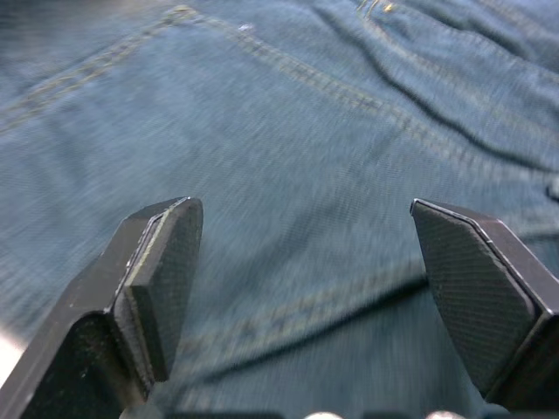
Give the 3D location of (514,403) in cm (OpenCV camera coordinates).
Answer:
(4.6, 3.7, 6.5)

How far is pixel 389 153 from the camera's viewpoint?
0.150m

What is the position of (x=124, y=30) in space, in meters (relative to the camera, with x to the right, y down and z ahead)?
(-0.074, -0.088, 0.167)

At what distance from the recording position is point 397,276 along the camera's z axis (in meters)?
0.114

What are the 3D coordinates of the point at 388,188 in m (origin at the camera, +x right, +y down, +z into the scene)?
(0.045, -0.009, 0.139)

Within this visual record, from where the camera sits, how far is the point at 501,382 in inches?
2.61

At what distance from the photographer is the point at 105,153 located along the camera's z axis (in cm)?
13.1

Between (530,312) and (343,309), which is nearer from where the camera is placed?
(530,312)

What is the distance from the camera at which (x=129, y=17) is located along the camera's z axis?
0.560 ft

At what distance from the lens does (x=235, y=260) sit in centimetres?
11.2

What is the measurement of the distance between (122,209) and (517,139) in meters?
0.178

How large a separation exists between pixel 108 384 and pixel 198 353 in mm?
39

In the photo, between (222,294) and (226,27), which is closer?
(222,294)

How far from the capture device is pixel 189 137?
14.1cm

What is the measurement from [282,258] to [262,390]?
0.131 ft

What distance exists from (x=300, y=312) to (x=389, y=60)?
0.147 m

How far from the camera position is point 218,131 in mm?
145

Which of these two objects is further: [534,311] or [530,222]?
[530,222]

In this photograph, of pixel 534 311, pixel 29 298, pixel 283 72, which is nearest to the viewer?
pixel 534 311

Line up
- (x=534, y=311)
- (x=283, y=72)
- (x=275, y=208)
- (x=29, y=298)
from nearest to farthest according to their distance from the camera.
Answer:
(x=534, y=311) → (x=29, y=298) → (x=275, y=208) → (x=283, y=72)

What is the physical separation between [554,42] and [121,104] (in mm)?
249

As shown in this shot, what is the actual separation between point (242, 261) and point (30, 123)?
0.333 ft

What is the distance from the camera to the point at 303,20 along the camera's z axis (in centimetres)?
18.6
